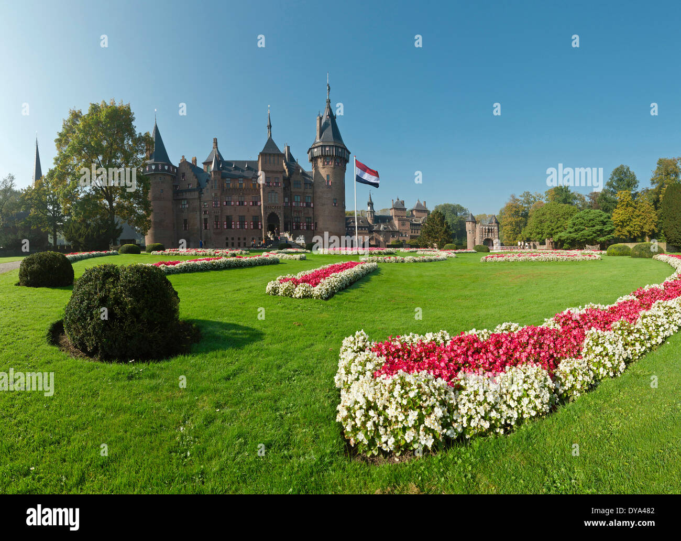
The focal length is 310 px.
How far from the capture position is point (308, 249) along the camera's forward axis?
4934cm

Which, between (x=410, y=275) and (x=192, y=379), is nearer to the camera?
(x=192, y=379)

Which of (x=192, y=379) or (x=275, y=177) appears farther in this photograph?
(x=275, y=177)

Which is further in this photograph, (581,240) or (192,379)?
(581,240)

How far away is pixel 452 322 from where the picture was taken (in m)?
8.98

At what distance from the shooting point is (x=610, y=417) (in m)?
3.97

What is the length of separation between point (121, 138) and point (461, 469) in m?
43.0

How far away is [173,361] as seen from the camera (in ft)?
19.4

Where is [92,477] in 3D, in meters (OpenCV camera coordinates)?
(-2.56, 2.14, 3.21)

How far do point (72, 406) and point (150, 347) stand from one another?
173 cm

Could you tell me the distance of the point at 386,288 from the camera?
14172 millimetres

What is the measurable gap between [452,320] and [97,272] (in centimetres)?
897

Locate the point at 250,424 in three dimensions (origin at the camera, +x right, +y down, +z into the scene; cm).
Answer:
(-119, 204, 413)

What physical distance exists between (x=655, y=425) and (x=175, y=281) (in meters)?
14.9

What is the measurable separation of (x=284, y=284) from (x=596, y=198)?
95.2 m

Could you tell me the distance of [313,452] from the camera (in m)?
3.63

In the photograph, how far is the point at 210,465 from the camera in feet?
11.1

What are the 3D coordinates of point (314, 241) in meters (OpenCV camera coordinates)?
(-4.61, -5.08, 55.44)

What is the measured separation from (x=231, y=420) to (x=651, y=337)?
8.20 metres

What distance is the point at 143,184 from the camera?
36062 mm

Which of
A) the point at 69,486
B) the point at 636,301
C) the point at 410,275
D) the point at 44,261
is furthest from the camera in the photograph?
the point at 410,275

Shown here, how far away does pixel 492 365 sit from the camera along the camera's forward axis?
194 inches

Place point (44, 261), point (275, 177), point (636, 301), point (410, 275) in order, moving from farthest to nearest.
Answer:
point (275, 177) > point (410, 275) > point (44, 261) > point (636, 301)
